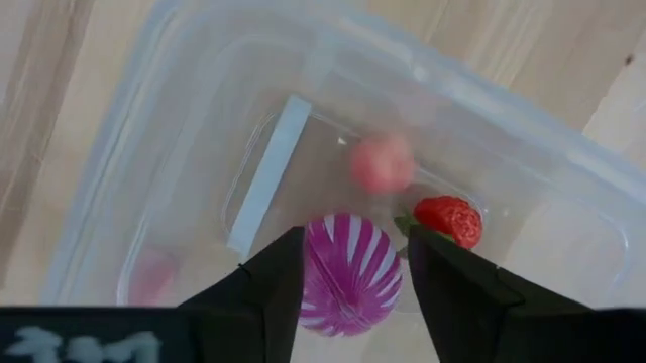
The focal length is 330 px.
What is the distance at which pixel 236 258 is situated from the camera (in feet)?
0.553

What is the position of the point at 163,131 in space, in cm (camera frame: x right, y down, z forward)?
(-7.6, -2.4, 15.3)

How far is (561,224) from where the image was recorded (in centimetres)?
17.7

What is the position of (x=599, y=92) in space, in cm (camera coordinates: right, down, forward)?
(14.0, -4.6, 16.3)

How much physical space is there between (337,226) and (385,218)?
4.5cm

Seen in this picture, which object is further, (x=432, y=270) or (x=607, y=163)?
(x=607, y=163)

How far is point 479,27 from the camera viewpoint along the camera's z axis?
15.3cm

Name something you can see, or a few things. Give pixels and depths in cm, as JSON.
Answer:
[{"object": "tupperware", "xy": [182, 131], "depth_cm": 15.3}]

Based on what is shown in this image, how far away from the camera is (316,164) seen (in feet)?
0.528

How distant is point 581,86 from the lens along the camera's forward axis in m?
0.162

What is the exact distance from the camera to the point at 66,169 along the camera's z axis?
0.153 m

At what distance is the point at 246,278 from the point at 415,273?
5.3cm

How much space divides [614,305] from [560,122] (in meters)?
0.118

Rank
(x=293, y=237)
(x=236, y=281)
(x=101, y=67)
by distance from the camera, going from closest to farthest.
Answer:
(x=236, y=281)
(x=293, y=237)
(x=101, y=67)

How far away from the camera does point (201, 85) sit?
0.150 m

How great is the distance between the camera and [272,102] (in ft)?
0.503

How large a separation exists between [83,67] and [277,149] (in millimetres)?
94

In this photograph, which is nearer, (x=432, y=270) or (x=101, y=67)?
(x=432, y=270)
